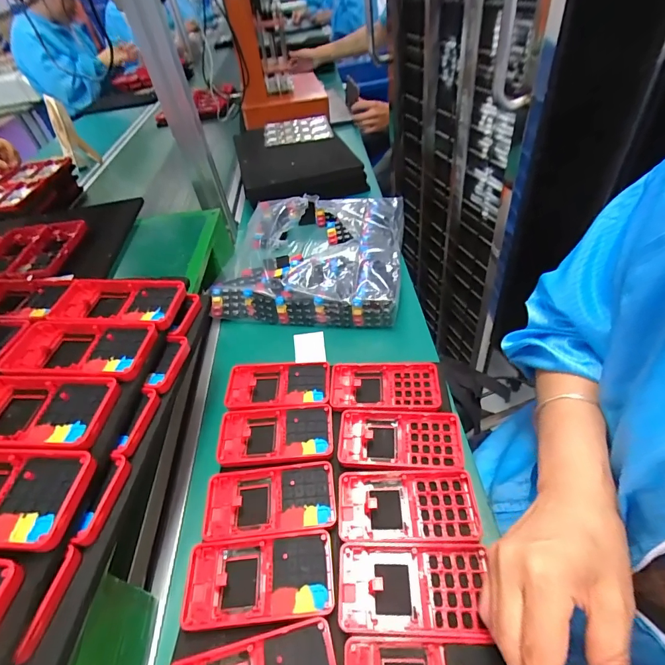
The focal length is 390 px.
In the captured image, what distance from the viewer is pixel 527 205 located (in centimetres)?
64.7

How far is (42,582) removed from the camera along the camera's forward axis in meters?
0.234

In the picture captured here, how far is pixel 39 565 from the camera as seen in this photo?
0.775 ft

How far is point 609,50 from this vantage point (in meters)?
0.523

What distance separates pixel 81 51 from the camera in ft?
6.706

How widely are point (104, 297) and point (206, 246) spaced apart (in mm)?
176

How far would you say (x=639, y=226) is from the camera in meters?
0.269

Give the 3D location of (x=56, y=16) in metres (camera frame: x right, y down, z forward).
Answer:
(-1.409, -1.616, 1.971)

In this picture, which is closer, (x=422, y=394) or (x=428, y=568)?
(x=428, y=568)

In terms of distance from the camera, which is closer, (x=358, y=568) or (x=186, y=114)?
(x=358, y=568)

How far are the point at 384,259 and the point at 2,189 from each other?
97.3cm

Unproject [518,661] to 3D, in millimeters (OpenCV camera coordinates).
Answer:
(108, 190, 223)

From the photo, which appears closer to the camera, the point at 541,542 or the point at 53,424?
the point at 541,542

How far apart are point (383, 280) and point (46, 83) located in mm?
2507

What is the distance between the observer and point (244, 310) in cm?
57.2

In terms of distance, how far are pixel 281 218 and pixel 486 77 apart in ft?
1.379

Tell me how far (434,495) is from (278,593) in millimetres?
158

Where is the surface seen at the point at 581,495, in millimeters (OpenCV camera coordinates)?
(175, 115, 272)

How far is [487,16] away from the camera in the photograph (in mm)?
605

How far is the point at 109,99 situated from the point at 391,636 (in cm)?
250.8

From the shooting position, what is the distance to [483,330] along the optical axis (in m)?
0.842

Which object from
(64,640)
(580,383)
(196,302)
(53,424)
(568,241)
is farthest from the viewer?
(568,241)

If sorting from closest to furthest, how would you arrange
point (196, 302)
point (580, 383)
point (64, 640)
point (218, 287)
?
point (64, 640) → point (580, 383) → point (196, 302) → point (218, 287)
